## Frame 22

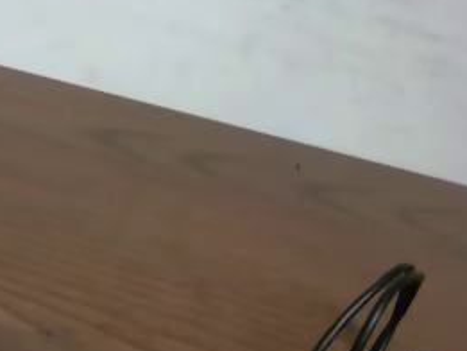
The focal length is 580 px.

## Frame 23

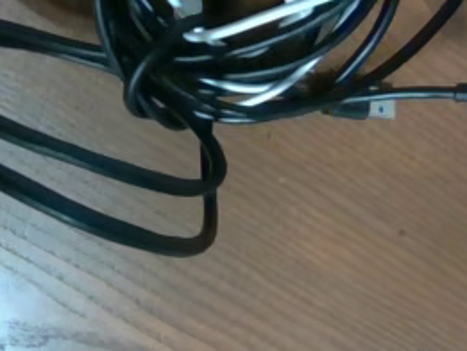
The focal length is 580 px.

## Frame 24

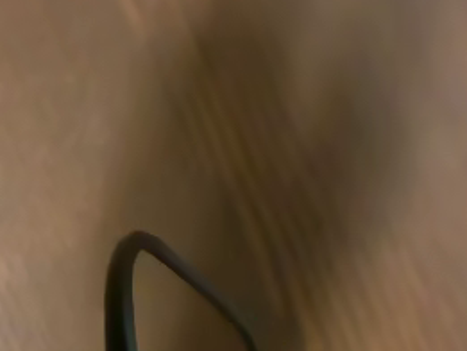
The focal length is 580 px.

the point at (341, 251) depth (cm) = 33.0
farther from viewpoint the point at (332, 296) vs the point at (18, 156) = point at (332, 296)
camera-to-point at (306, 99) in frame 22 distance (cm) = 63.3
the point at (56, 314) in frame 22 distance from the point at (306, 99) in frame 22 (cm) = 39.1
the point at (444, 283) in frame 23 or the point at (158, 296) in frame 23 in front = point at (158, 296) in frame 23
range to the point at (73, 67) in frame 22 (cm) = 58.9
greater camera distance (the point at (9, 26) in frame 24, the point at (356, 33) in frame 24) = point at (356, 33) in frame 24
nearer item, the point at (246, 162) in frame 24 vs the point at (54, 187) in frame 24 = point at (54, 187) in frame 24
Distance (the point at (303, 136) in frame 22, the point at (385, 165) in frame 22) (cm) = 9.0
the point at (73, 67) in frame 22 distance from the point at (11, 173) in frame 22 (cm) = 19.9
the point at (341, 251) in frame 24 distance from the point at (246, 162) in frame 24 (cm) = 7.3
